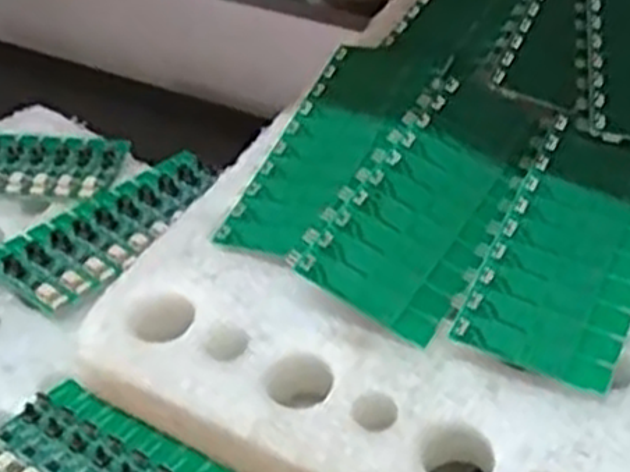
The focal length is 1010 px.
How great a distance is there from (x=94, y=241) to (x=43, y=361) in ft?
0.257

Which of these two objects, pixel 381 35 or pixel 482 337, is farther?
pixel 381 35

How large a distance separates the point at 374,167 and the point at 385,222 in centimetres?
3.0

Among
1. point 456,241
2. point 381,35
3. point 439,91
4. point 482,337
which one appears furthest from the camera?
point 381,35

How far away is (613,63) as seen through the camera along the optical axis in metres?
0.478

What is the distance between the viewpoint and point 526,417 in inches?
14.79

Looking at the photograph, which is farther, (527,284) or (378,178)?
(378,178)

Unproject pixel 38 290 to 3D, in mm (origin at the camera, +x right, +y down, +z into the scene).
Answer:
(-131, 26, 485)

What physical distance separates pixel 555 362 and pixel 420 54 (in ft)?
0.659

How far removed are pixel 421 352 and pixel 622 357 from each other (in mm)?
77

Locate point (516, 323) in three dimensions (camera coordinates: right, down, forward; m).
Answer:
(0.079, 0.034, 0.392)

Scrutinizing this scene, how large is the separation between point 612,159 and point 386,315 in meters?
0.129

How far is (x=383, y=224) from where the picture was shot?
1.418 feet

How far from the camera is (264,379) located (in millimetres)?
402

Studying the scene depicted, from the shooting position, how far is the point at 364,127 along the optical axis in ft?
1.580

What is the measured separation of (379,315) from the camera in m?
0.409

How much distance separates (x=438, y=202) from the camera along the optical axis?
44.3cm

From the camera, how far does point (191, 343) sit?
42.1cm

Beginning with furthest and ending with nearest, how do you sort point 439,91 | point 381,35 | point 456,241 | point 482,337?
point 381,35 → point 439,91 → point 456,241 → point 482,337

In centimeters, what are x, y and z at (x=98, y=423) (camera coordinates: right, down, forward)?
(-9.1, 7.9, 42.7)

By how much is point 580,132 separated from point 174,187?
22.1cm

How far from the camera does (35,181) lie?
0.571m

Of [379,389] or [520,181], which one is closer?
[379,389]
